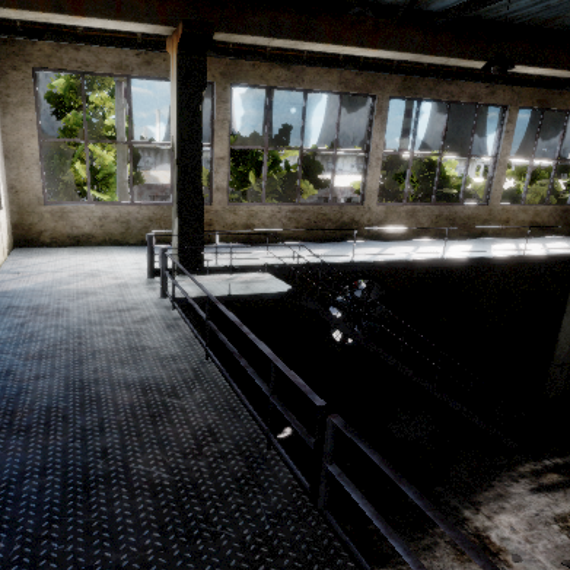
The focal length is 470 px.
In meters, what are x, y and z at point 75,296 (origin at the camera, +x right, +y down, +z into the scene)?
(-2.98, 0.17, 6.22)

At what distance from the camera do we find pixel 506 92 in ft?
44.9

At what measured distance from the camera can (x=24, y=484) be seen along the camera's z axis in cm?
247

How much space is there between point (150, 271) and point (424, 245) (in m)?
7.73

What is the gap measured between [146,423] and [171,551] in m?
1.22

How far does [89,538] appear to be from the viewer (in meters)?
2.16

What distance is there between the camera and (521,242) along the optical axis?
46.2ft

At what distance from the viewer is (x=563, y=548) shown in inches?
321

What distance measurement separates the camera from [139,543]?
217 centimetres

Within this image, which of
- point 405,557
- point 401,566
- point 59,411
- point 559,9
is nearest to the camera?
point 405,557

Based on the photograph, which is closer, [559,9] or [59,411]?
[59,411]

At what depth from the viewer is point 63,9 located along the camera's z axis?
20.8ft

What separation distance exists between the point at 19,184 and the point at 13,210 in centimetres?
56

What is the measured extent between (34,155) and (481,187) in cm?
3609

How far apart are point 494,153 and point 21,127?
40.0 ft

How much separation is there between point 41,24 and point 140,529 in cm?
976

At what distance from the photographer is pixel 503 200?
3618cm

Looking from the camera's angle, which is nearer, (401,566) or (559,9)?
(401,566)

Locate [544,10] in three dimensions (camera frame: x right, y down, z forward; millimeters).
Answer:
(5915, -6352, 12412)

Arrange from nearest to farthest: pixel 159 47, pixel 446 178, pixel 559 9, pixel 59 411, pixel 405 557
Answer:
pixel 405 557 → pixel 59 411 → pixel 159 47 → pixel 559 9 → pixel 446 178

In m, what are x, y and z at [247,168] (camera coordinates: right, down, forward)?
(-2.35, -6.50, 26.85)

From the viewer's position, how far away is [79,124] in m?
23.7
